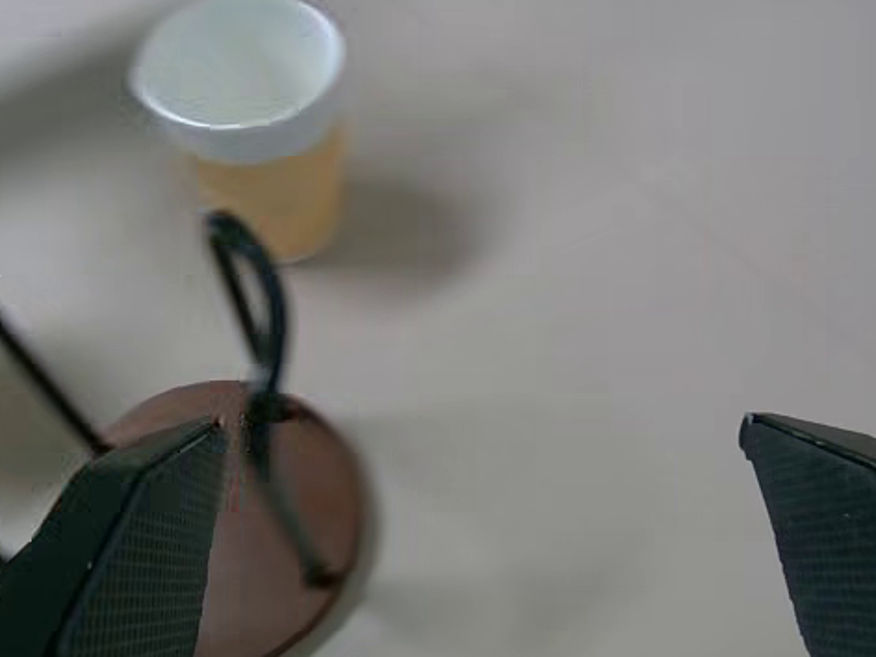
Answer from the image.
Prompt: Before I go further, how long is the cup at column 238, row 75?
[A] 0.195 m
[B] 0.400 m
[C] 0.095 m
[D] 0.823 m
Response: C

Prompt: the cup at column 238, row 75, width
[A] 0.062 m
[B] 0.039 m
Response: A

